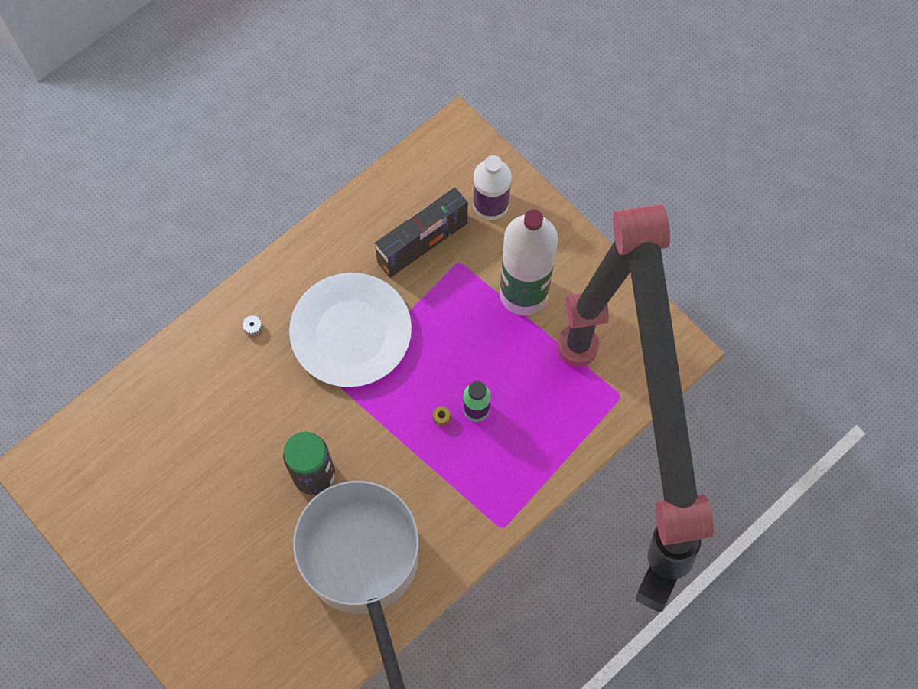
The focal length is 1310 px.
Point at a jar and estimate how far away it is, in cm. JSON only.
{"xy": [309, 462], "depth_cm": 209.8}
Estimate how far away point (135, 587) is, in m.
2.177
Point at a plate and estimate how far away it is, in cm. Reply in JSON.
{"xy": [350, 329], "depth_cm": 233.0}
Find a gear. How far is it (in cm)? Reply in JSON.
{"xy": [252, 326], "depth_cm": 231.2}
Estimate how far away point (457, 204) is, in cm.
232.0
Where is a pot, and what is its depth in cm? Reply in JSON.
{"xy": [359, 555], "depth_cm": 219.2}
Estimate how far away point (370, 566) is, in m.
2.186
